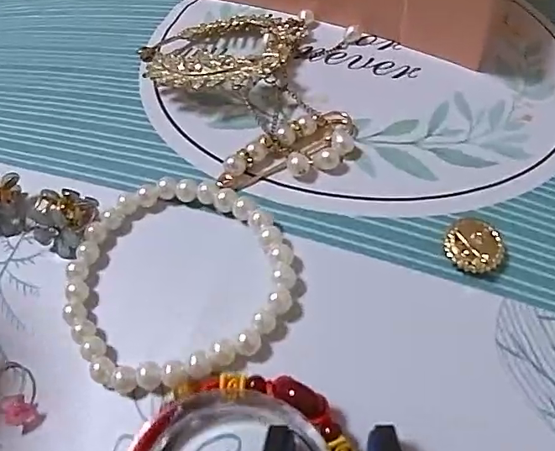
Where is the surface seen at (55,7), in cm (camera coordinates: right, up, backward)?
(-13.8, 13.8, -27.7)

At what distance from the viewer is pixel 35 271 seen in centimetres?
16.4

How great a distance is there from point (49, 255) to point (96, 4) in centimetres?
17.6

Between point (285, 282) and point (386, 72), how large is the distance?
0.108m

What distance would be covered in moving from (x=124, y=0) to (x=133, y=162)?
0.138m

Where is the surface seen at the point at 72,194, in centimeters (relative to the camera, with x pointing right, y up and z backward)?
(-7.2, 1.3, -17.1)

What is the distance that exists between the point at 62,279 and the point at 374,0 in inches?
6.65

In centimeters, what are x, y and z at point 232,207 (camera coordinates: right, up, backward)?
(-1.5, 0.6, -17.0)

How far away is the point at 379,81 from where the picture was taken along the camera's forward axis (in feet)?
0.669

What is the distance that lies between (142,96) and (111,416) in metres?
0.135

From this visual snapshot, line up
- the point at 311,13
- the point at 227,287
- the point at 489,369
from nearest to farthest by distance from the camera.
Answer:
1. the point at 489,369
2. the point at 227,287
3. the point at 311,13

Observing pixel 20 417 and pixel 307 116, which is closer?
pixel 20 417

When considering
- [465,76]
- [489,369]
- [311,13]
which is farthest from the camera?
[311,13]

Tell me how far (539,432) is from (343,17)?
0.192 m

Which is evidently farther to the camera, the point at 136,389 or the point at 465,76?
the point at 465,76

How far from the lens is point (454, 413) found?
12.5cm

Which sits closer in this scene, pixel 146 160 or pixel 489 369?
pixel 489 369

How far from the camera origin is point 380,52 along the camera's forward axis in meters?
0.217

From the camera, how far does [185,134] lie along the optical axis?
7.64 inches

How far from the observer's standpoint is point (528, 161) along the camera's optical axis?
0.175 m

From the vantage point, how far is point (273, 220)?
0.166 meters

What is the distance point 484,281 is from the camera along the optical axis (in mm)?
147

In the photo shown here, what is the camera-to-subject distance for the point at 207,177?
180 millimetres
